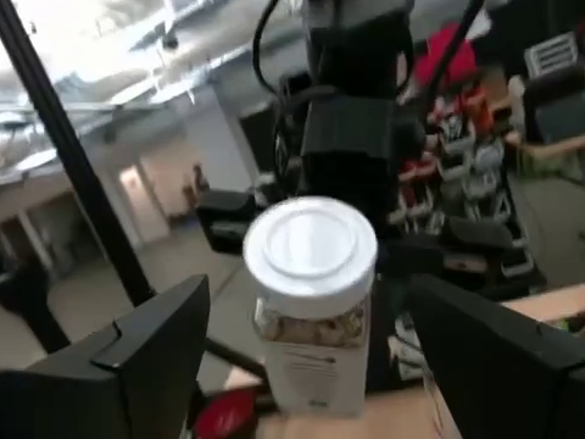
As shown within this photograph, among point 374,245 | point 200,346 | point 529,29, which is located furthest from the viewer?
point 529,29

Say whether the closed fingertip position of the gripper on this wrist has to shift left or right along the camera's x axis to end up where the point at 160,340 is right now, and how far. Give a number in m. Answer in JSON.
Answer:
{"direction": "left", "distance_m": 0.028}

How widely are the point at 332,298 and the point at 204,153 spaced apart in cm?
535.1

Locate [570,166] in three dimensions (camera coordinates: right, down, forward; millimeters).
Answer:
(2359, -450, 3457)

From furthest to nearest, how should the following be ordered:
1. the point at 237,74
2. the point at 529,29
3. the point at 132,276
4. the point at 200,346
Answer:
the point at 237,74 → the point at 529,29 → the point at 132,276 → the point at 200,346

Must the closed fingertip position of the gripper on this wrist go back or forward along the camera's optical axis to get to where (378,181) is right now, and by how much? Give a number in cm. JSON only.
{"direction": "forward", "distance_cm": 11.5}

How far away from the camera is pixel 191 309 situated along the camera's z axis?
8.8cm

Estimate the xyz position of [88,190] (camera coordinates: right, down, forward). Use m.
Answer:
(-0.351, -0.049, 0.655)

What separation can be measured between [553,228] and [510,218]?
3.020 feet

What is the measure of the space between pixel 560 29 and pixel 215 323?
4.331 metres

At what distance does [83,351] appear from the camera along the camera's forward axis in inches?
2.41

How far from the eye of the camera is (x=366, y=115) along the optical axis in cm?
20.8

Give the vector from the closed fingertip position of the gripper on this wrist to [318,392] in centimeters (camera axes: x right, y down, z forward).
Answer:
(0.5, 4.4, 3.5)

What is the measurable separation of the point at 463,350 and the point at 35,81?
73.9 centimetres

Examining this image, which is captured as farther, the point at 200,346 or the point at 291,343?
the point at 291,343

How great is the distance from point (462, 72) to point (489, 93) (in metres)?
0.204

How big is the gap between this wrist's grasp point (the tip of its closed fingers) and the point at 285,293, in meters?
0.012

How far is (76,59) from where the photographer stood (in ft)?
12.910

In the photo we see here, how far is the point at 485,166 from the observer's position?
2115 mm

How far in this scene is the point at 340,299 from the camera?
0.119 m

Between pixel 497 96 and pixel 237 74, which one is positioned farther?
pixel 237 74

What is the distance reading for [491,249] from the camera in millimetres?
222

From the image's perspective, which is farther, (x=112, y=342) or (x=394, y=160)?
(x=394, y=160)

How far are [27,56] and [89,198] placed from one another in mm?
243

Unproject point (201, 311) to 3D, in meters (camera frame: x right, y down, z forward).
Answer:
(-0.022, 0.023, 0.095)

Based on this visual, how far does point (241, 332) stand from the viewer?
2914 mm

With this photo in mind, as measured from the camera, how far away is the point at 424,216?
223.5 cm
